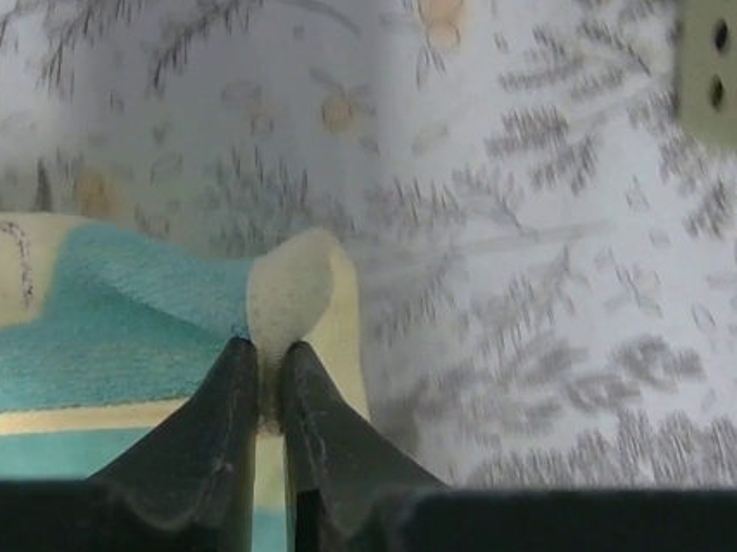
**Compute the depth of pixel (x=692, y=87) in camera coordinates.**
Around 224mm.

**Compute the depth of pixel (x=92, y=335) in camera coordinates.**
Around 152mm.

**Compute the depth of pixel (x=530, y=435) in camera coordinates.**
Around 270mm.

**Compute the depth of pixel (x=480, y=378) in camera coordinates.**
Around 260mm.

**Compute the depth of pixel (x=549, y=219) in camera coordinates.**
Around 244mm.

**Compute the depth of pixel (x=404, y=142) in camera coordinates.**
Around 230mm.

